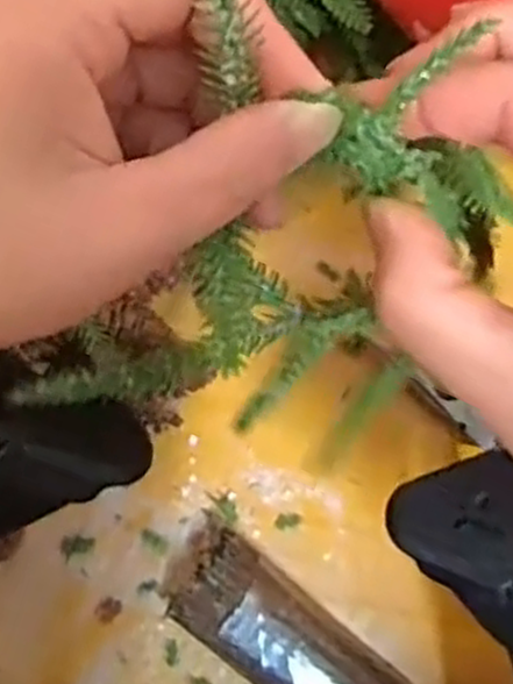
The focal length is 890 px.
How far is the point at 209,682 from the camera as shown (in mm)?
366

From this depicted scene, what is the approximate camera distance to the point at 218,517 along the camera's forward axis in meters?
0.37

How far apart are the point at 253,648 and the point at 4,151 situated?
23.8cm

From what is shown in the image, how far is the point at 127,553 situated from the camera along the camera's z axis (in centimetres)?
36.7

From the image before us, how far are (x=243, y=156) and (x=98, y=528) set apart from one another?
0.23 meters

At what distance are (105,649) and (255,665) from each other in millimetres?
63

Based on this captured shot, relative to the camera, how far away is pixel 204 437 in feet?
1.23

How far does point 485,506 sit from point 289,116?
0.12 metres

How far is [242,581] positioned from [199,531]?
33 mm

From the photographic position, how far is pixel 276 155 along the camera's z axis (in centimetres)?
18.1

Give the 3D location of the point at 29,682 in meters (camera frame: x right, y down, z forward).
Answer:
(-0.091, 0.135, 0.357)

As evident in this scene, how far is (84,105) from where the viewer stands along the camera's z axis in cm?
17.0

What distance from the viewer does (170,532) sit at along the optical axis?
1.214ft

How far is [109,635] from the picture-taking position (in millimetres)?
363

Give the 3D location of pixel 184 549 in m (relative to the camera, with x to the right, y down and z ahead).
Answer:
(-0.030, 0.084, 0.370)

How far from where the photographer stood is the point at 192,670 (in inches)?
14.39

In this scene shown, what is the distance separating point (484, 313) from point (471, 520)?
7.8 centimetres

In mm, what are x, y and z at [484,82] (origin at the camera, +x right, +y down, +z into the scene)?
(44, -51, 177)
